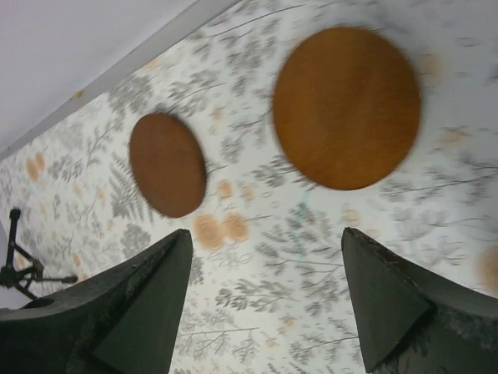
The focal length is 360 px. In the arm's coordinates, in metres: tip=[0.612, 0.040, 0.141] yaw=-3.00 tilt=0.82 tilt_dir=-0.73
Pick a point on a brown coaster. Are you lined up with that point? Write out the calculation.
Brown coaster: pixel (347, 95)
Spot straight below the gripper: (370, 176)
Offset right in the picture ≈ -0.019 m
Offset up in the picture ≈ 0.052 m
Picture right, in the arm's axes = (cos(yaw), sin(yaw)) = (cos(-3.00), sin(-3.00)) = (-0.990, -0.141)
Picture up, in the arm's axes = (-sin(yaw), cos(yaw)) = (0.141, -0.990)
Move = offset right · picture right + offset up · picture up = -0.019 · (-0.990, -0.141) + 0.052 · (0.141, -0.990) = (0.026, -0.049) m
New position = tip + move = (0.612, 0.040) + (0.026, -0.049) = (0.638, -0.009) m
Distance to move = √(0.026² + (-0.049)²) = 0.055 m
Lined up (within 0.02 m)? 0.055 ≥ 0.02, so no
